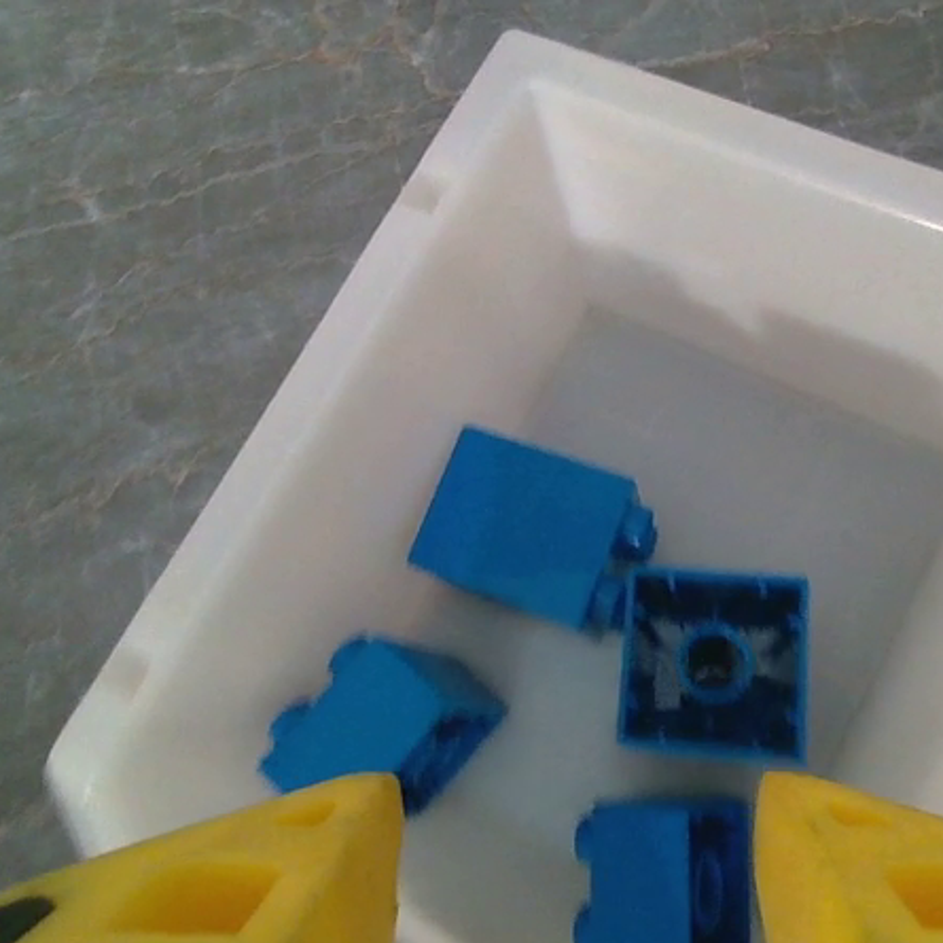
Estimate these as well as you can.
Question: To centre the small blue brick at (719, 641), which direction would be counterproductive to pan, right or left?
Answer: Left.

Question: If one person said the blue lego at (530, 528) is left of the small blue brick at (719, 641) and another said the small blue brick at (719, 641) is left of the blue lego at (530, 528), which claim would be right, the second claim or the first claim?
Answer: The first claim.

